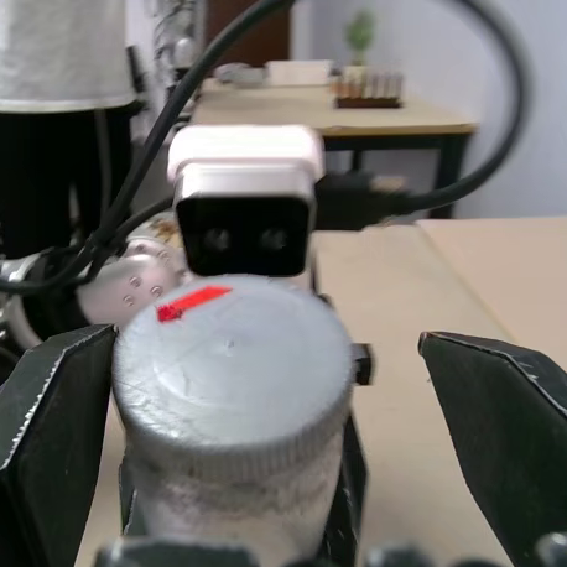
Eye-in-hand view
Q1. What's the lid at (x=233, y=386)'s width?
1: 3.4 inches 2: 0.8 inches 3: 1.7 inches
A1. 3

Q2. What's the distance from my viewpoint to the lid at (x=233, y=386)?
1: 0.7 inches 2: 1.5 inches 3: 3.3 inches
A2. 3

